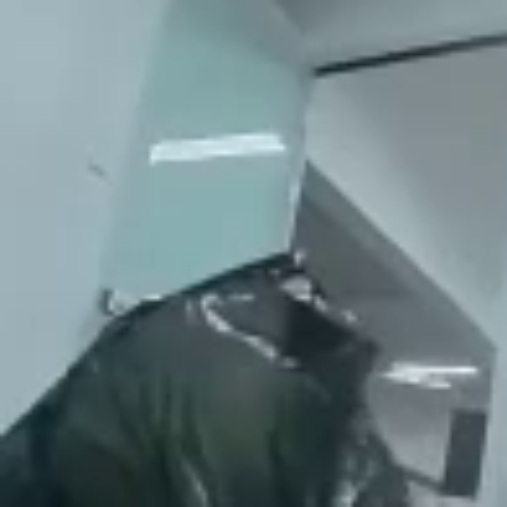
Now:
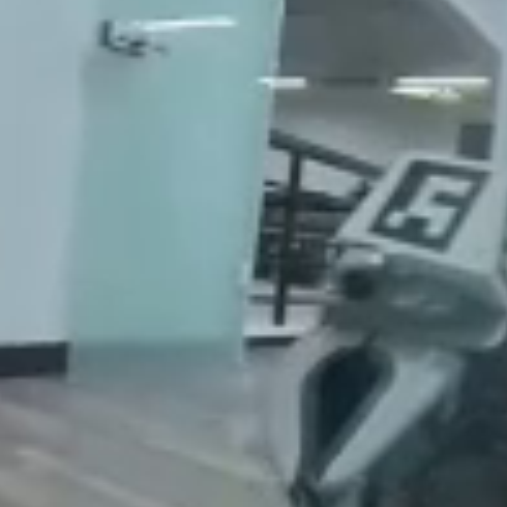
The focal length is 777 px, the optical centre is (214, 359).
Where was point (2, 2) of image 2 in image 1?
[5, 259]
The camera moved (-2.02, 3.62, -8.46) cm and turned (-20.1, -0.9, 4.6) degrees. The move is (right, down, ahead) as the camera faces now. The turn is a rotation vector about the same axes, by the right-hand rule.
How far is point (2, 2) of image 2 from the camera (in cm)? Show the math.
Same point in image 1: (5, 259)
Lens distortion: too large to triangulate
Depth by eye ≈ 201.9 cm
